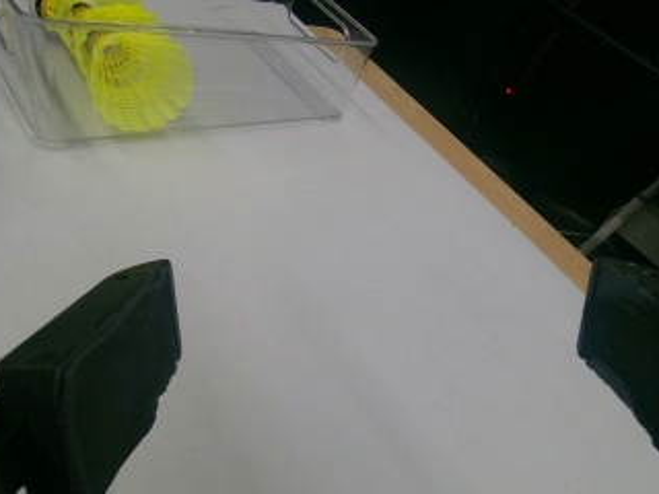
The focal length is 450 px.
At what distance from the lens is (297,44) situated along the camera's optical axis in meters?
0.319

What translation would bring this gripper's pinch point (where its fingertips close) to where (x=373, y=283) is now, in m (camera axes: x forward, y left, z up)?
(0.179, -0.017, -0.015)

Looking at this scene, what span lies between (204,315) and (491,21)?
1.473 meters

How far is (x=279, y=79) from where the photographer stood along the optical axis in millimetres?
332

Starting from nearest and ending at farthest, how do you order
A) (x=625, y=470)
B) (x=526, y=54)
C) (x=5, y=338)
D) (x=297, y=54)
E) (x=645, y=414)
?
1. (x=645, y=414)
2. (x=5, y=338)
3. (x=625, y=470)
4. (x=297, y=54)
5. (x=526, y=54)

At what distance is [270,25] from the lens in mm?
506

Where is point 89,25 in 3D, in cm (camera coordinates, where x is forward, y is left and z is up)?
(22.2, 11.8, 10.9)

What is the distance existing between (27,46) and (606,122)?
5.750 ft

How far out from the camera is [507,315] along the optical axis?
0.318 m

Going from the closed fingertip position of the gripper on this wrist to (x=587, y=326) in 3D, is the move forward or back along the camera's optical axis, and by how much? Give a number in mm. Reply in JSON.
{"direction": "back", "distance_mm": 23}

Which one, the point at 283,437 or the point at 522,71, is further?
the point at 522,71

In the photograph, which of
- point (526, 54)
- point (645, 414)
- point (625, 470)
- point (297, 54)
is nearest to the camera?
point (645, 414)

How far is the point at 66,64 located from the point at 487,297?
0.978 feet

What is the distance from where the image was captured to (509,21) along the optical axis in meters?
1.354

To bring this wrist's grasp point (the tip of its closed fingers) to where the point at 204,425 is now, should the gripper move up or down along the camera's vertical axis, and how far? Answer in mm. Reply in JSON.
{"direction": "down", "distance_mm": 68}

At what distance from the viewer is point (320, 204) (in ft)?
1.063

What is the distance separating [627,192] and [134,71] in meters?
1.656

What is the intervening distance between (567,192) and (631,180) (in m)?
0.228

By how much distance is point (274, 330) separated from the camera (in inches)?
9.38

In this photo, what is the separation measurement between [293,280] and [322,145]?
15.4 cm

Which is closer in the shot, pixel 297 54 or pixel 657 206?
pixel 297 54

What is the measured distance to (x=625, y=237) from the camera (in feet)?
4.863

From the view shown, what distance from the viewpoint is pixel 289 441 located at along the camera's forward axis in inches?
7.93

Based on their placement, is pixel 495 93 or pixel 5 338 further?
pixel 495 93

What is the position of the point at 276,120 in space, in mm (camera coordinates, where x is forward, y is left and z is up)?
(369, 43, 104)

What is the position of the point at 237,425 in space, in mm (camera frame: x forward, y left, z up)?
(198, 40, -79)

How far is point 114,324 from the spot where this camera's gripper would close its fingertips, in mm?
62
